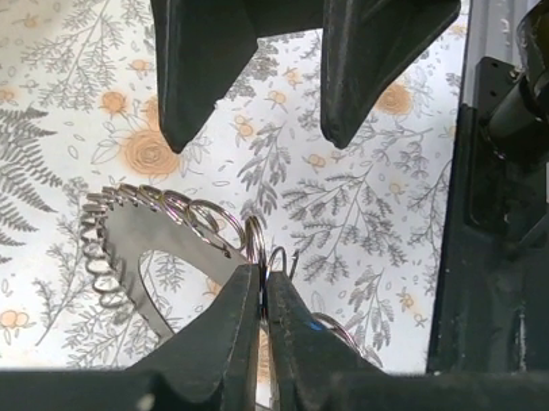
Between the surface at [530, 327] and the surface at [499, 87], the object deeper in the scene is the surface at [499, 87].
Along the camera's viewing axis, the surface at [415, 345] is 36.9 centimeters out.
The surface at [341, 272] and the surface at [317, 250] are 2.4 centimeters apart.
